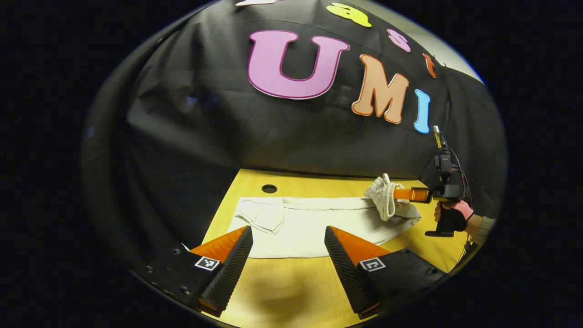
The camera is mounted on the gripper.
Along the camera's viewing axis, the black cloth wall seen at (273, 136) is 48.9cm out.
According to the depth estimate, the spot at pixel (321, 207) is 41.6cm from the camera.
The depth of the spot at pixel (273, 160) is 54.8cm.
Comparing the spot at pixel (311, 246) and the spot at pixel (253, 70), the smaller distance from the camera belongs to the spot at pixel (311, 246).
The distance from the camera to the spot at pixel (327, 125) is 48.6cm.
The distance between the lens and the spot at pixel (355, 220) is 37.0cm.
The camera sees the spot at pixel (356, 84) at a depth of 40.1cm.
